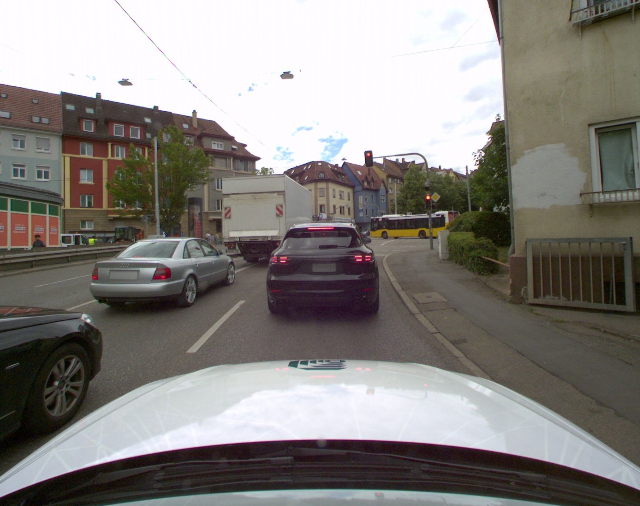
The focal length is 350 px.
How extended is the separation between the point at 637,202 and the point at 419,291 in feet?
12.6

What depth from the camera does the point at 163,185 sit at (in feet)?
97.7

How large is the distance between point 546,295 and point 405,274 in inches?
164

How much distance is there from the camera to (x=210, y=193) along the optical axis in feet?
172

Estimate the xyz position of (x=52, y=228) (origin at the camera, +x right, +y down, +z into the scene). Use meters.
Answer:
(-14.15, -1.32, 18.09)

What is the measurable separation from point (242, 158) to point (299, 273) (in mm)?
54356

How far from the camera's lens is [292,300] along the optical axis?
5668mm

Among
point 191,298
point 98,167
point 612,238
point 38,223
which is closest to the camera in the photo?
point 612,238

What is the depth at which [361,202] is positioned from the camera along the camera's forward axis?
63226 millimetres

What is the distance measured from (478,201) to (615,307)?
1202 centimetres

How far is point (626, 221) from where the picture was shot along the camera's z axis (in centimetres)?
557

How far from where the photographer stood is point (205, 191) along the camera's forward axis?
52.6 metres

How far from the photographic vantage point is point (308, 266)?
5.75 meters

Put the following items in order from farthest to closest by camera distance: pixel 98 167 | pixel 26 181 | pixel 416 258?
pixel 98 167, pixel 26 181, pixel 416 258

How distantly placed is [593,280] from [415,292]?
3.02 m

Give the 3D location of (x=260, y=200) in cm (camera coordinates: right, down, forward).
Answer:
(-233, -200, 1329)

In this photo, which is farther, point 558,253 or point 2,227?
point 2,227

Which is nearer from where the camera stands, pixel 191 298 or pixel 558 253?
pixel 558 253

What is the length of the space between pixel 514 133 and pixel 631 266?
2778 millimetres

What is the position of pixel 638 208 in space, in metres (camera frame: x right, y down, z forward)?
(4.90, -0.68, 5.49)

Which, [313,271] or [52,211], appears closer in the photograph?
[313,271]

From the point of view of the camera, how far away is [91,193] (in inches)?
1713

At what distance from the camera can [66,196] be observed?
41.8 meters
